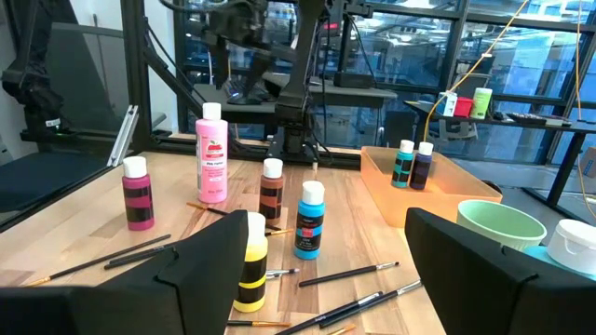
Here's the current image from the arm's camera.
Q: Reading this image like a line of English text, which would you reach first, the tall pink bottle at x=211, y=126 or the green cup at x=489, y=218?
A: The tall pink bottle
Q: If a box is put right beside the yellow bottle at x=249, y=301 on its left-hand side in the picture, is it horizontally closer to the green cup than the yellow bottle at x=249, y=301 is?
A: No
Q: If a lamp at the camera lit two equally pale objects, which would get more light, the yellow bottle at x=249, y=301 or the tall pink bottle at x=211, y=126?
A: The yellow bottle
